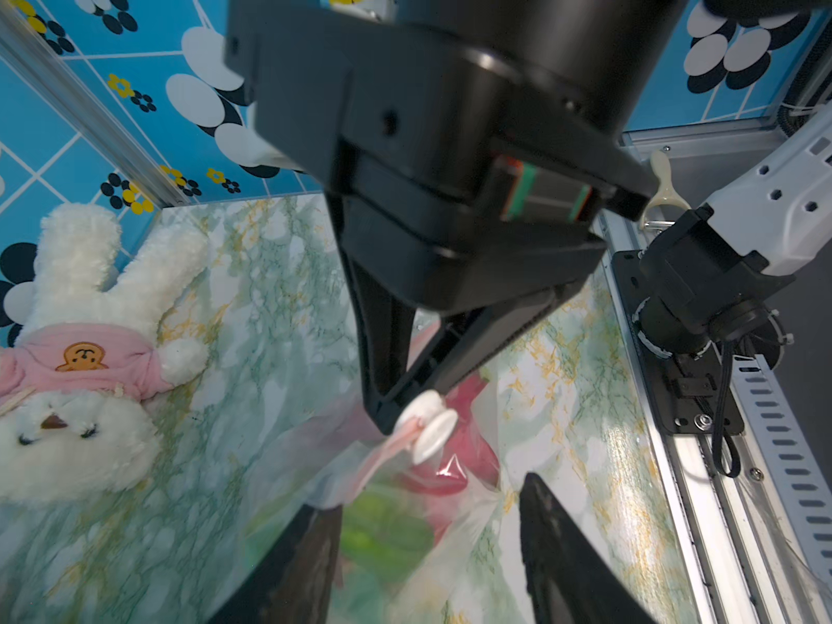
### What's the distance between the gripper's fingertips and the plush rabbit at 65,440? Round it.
16 inches.

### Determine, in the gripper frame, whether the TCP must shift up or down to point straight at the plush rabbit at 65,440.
Down.

